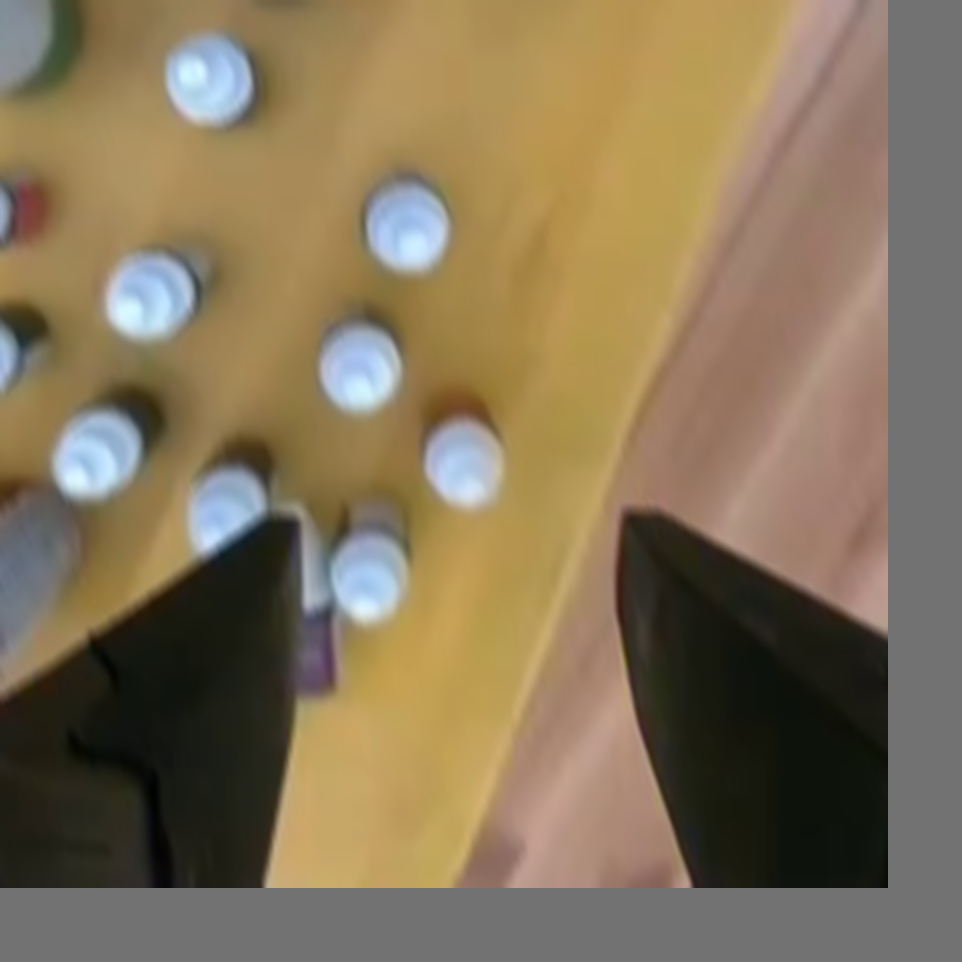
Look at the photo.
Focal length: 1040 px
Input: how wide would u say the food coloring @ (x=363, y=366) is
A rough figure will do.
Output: roughly 18mm
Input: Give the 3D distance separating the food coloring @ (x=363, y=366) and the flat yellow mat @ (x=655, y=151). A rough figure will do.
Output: roughly 91mm
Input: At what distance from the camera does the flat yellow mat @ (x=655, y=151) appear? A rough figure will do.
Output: roughly 247mm
